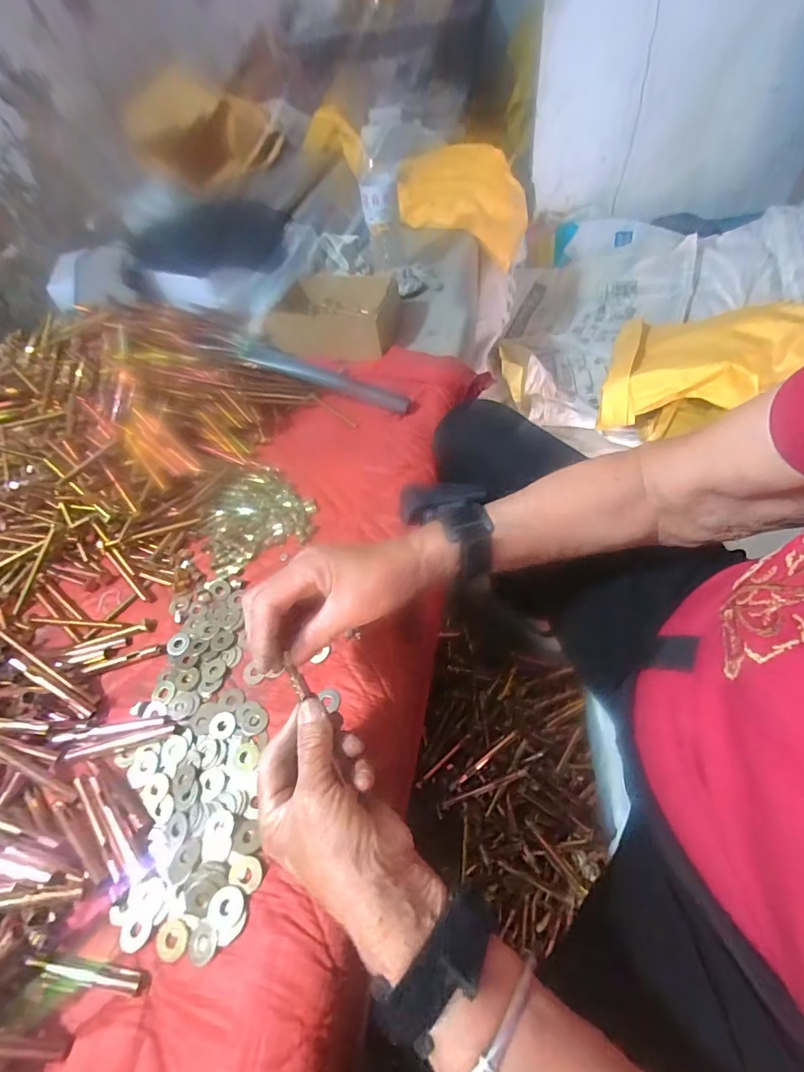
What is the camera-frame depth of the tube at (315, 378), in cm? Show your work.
Opposite edges: (240, 348), (409, 411)
Physical size parallel to the image plane: about 23.9 cm
Apparent size = sqrt((409 - 240)^2 + (411 - 348)^2) = 180 px
Focal length: about 450 px
Depth = focal length * physical size / apparent size = 450 * 23.9 / 180 = 59.8 cm
